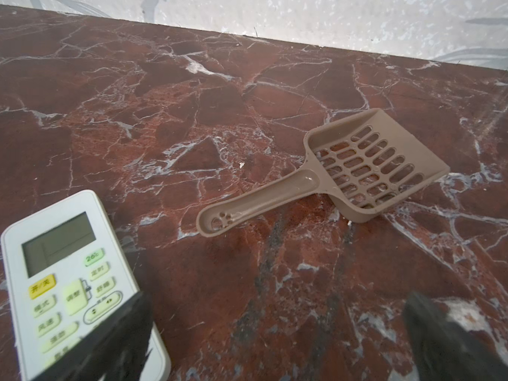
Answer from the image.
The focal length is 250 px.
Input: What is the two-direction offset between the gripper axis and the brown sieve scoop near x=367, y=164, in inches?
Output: right: 3.5, down: 0.8
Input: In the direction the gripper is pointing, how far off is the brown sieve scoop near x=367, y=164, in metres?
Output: 0.143
